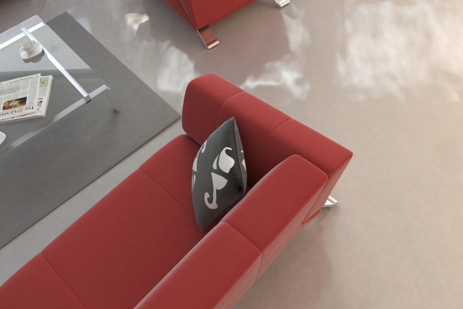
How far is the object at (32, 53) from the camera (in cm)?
310.6
